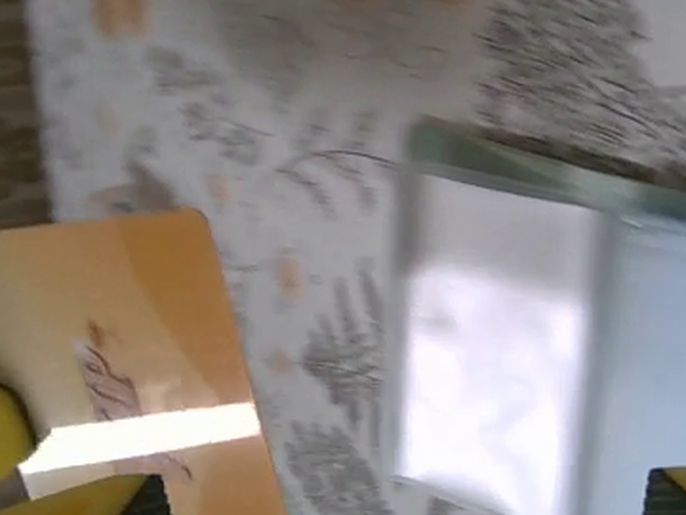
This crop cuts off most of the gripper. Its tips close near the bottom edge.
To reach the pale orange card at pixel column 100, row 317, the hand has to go left.
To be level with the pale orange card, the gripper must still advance 3.6 cm.
